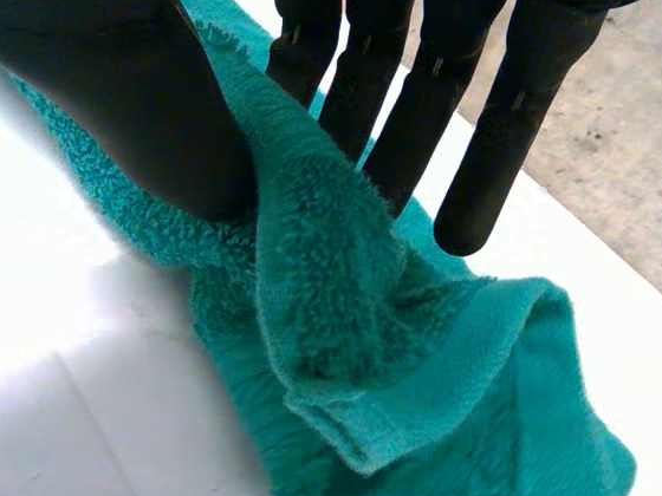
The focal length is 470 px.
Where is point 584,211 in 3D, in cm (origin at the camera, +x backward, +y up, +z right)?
(-53.1, 4.1, 28.6)

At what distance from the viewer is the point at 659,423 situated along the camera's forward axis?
0.843 ft

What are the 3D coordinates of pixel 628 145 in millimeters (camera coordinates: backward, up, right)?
(-495, 108, 313)

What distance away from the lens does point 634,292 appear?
430mm

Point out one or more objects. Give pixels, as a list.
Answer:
- table (49, 409)
- green towel (415, 361)

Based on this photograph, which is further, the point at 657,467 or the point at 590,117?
the point at 590,117

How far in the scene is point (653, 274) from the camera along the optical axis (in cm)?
50.4

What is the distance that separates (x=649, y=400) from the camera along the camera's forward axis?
0.272m

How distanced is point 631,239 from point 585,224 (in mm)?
47

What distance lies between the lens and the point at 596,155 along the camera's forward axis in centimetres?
51.5

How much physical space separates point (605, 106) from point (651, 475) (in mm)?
405

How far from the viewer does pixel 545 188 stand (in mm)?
551

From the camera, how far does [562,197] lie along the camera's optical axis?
542 millimetres

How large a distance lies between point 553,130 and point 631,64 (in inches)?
3.72

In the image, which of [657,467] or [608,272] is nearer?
[657,467]

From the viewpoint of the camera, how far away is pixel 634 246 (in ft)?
1.674

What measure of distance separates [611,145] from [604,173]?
0.029 meters
